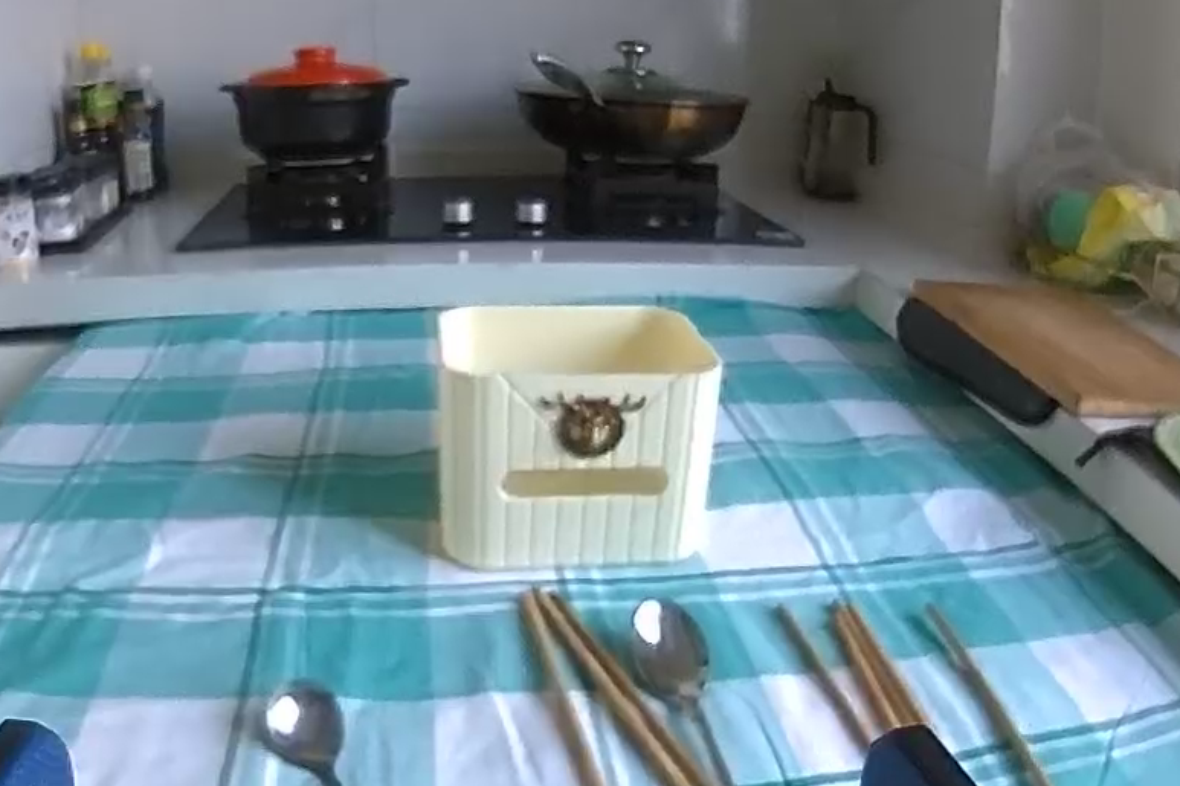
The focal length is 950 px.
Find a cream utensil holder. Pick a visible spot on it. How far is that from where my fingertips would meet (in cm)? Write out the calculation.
Where the fingertips would meet: pixel (458, 708), depth ≈ 13.1 cm
Cream utensil holder: pixel (574, 420), depth ≈ 51.7 cm
Forward = object depth - fingertip depth = 51.7 - 13.1 = 38.6 cm
Right of the fingertips ≈ 6.3 cm
Down from the fingertips ≈ -5.8 cm
Total distance = √(forward² + right² + down²) = √(38.6² + 6.3² + (-5.8)²) = 39.5 cm
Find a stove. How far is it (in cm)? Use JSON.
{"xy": [295, 199], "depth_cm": 115.5}
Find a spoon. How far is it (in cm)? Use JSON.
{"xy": [303, 716], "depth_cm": 41.6}
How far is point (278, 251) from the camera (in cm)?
103.2
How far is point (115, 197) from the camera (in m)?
1.23
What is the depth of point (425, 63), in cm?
141.1
